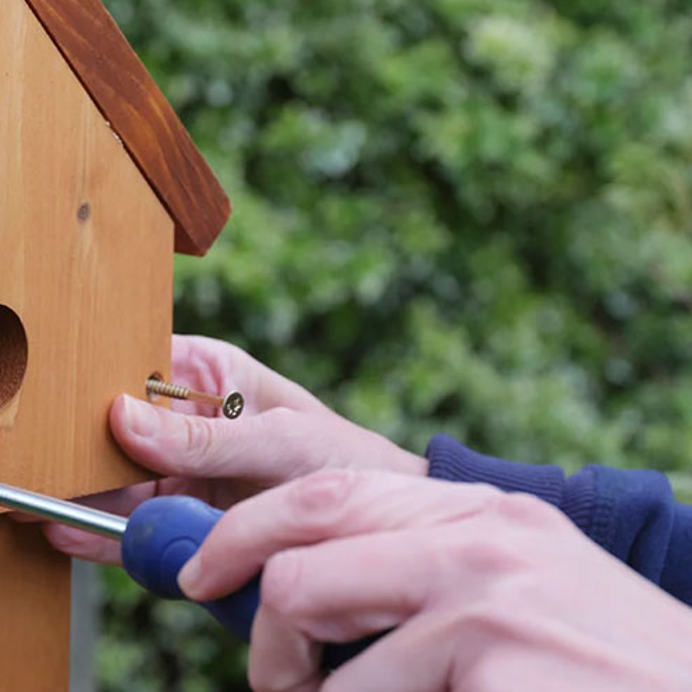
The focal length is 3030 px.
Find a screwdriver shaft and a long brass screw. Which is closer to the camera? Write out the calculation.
Screwdriver shaft: pixel (4, 496), depth ≈ 71.2 cm
Long brass screw: pixel (197, 396), depth ≈ 81.8 cm
Depths: 71.2 < 81.8
Closer: screwdriver shaft
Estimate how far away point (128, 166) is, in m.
0.798
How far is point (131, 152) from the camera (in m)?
0.798
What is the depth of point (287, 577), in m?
0.656
